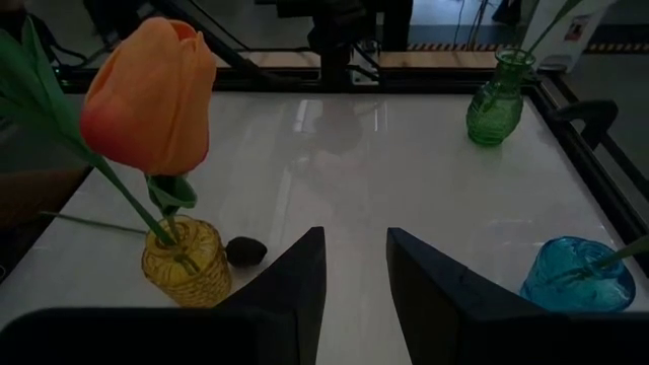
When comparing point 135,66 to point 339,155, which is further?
point 339,155

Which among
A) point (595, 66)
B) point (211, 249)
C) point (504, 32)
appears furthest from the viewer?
point (504, 32)

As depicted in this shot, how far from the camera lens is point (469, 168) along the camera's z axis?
47.7cm

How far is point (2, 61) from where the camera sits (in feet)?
0.661

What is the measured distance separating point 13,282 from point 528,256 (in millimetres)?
589

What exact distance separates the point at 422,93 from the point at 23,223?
0.644m

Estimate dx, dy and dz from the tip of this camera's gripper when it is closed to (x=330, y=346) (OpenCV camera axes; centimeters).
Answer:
(-0.8, 13.7, 20.5)

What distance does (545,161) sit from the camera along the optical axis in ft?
1.584

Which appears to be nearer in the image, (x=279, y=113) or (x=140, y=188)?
(x=140, y=188)

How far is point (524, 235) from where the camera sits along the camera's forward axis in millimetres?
395

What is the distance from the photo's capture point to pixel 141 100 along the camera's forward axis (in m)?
0.086

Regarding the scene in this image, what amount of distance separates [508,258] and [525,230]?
51 mm

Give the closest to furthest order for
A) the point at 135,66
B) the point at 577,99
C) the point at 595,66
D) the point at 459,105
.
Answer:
the point at 135,66 < the point at 459,105 < the point at 577,99 < the point at 595,66

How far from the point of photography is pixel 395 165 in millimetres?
487

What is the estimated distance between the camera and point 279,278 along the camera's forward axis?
0.069 meters

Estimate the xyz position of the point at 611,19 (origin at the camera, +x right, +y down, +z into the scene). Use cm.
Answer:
(250.0, -144.3, 287.3)

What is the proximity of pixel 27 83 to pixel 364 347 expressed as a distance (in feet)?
1.091

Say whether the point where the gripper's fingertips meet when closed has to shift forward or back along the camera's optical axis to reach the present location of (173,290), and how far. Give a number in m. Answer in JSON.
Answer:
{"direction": "forward", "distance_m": 0.182}

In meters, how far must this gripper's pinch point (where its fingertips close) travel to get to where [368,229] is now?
0.305

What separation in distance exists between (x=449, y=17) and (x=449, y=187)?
10.129 feet

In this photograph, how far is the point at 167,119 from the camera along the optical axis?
90 millimetres

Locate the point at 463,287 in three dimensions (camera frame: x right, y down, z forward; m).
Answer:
(0.028, 0.021, 0.066)

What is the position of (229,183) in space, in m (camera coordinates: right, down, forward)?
(-0.140, -0.001, 0.472)

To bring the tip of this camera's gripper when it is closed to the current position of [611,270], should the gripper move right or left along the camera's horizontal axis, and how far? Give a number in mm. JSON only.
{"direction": "right", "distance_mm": 217}

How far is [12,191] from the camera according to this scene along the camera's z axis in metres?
0.464
